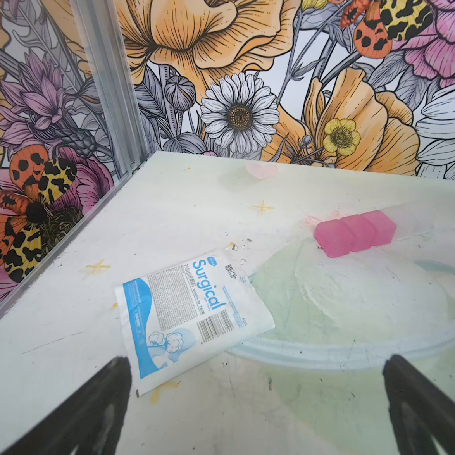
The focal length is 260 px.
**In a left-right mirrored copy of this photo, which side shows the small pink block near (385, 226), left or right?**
left

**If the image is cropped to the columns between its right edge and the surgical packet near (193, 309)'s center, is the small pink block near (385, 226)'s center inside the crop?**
yes

